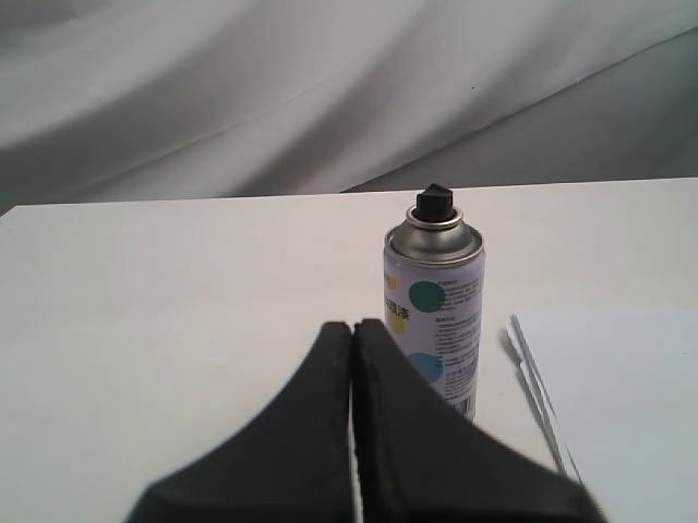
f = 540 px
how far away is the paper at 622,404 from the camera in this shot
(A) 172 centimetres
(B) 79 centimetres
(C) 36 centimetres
C
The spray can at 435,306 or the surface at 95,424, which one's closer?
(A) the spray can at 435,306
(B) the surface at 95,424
A
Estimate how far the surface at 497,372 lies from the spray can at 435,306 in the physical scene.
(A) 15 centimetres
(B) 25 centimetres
A
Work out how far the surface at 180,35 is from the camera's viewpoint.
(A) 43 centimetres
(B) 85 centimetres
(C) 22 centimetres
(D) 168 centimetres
B
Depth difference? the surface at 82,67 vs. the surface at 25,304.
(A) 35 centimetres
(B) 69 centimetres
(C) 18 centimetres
A
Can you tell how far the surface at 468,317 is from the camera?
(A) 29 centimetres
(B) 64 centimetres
A
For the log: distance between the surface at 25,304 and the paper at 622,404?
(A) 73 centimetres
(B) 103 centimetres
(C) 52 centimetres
C
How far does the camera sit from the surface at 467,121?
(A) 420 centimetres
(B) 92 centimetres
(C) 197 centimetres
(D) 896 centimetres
B
